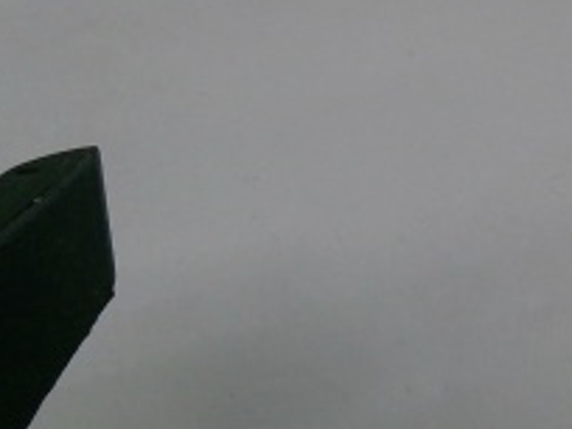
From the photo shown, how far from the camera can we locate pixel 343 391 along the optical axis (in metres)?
0.167

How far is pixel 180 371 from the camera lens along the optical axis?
0.557 feet

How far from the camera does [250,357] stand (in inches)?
6.77

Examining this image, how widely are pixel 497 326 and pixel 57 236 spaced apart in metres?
0.135

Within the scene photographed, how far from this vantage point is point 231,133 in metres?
0.217

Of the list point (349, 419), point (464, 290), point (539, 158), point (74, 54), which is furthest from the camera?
point (74, 54)

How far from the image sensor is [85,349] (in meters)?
0.173

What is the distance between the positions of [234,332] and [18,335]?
0.337 ft

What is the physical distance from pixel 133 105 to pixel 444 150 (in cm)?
11.3

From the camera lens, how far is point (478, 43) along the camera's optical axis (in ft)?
0.814

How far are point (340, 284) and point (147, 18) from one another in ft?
0.465

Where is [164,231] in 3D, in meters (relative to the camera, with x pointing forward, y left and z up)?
(0.194, 0.037, -0.005)

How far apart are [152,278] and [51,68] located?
0.328 ft

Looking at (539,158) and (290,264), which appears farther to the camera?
(539,158)

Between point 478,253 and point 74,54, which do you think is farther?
point 74,54

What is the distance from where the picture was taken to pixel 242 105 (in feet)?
0.737

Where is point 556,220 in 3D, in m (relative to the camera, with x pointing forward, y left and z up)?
(0.198, -0.092, -0.002)

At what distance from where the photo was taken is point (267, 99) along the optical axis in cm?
22.7

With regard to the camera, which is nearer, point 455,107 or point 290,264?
point 290,264

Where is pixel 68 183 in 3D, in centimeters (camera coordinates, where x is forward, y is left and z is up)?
(8.5, 2.9, 0.4)

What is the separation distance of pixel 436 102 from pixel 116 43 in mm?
127

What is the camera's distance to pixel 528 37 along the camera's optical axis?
25.1 centimetres

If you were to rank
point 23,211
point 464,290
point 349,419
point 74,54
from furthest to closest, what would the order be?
point 74,54
point 464,290
point 349,419
point 23,211
